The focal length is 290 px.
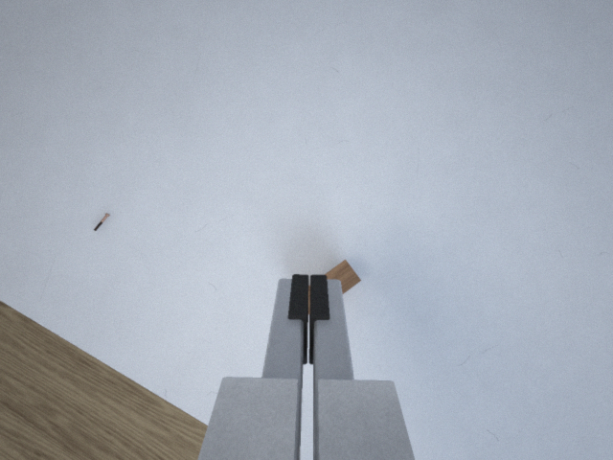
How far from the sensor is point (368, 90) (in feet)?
1.188

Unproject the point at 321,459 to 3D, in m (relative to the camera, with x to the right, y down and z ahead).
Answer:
(0.003, 0.053, 0.066)

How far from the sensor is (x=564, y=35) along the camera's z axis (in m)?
0.378

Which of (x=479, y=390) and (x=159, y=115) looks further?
(x=159, y=115)

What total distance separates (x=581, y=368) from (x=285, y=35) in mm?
506

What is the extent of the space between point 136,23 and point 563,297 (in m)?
0.621

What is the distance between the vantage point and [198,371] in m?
0.285

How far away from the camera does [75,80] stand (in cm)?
37.3

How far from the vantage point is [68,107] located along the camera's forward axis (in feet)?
1.189

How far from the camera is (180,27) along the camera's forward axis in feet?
1.283

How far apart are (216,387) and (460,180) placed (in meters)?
0.343

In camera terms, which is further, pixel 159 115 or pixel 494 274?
pixel 159 115

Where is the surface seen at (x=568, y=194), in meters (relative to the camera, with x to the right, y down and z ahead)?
(0.297, -0.041, 0.325)

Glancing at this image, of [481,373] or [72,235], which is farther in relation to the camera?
[72,235]

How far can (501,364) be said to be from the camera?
283 millimetres

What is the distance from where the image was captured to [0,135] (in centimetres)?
35.4

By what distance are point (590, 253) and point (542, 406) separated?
168 mm
